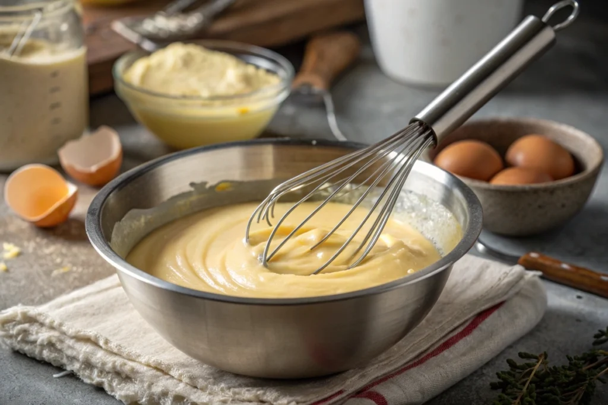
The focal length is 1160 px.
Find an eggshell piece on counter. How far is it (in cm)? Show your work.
Pixel: (40, 195)
Opposite edges: (6, 181), (73, 207)
Span in the image = sqrt((73 - 6)^2 + (207 - 181)^2) = 72 px
True span ≈ 5.5 cm
Depth = focal length * true span / span in the image = 1160 * 5.5 / 72 = 88.6 cm
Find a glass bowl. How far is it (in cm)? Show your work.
Pixel: (207, 111)
Opposite edges: (129, 109), (288, 92)
Span in the image = sqrt((288 - 129)^2 + (109 - 92)^2) = 160 px
True span ≈ 13.6 cm
Depth = focal length * true span / span in the image = 1160 * 13.6 / 160 = 98.6 cm
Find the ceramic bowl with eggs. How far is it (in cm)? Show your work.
Pixel: (522, 171)
Opposite edges: (427, 153), (594, 184)
Span in the image = sqrt((594 - 427)^2 + (184 - 153)^2) = 170 px
True span ≈ 12.8 cm
Depth = focal length * true span / span in the image = 1160 * 12.8 / 170 = 87.3 cm
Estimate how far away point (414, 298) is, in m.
0.647
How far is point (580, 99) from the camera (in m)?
1.163
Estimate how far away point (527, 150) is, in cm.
88.9
